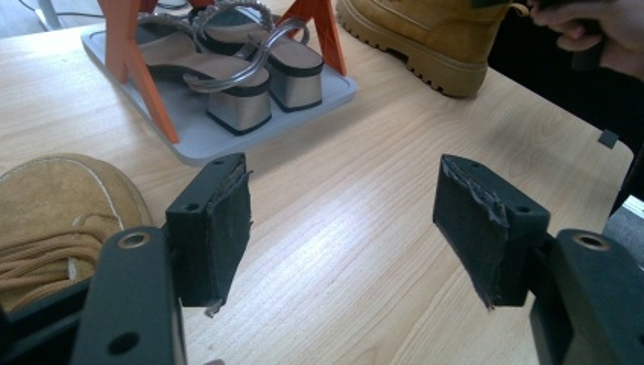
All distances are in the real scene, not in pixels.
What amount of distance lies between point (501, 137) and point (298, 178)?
28.8 cm

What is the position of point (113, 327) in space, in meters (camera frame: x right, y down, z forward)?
(-0.032, 0.023, 0.051)

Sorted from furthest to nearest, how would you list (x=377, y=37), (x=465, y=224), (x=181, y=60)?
(x=377, y=37) → (x=181, y=60) → (x=465, y=224)

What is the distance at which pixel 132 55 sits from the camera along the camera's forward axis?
273mm

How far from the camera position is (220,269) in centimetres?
8.3

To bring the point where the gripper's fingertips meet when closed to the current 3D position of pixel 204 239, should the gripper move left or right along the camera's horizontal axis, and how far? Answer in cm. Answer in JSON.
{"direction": "left", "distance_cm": 3.1}

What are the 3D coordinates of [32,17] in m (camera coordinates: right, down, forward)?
(-1.264, -0.721, 1.435)

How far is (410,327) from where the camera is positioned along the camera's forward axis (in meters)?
0.25

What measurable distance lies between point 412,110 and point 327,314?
0.966ft

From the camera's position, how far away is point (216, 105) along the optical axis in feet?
1.05

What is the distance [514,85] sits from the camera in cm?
53.8

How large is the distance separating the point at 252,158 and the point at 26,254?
0.649 feet

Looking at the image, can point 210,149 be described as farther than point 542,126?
No

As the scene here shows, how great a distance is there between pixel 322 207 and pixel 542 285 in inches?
9.28

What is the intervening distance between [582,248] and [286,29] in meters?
0.33

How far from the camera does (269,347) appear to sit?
220mm

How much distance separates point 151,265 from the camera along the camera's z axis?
2.51 inches

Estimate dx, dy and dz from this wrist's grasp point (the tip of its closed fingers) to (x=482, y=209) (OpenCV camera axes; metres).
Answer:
(0.037, 0.012, -0.023)

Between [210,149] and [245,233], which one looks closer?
[245,233]

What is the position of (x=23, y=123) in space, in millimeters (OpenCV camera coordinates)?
(-273, -53, 299)

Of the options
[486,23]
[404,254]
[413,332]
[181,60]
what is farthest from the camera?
[486,23]

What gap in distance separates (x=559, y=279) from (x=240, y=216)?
0.08 metres

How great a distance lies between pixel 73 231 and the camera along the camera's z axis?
6.28 inches

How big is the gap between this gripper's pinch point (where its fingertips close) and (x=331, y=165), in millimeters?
233

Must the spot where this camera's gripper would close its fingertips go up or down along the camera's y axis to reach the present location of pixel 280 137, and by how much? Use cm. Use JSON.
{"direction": "up", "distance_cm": 4.3}

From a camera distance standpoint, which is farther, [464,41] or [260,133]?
[464,41]

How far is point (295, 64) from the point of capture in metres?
0.33
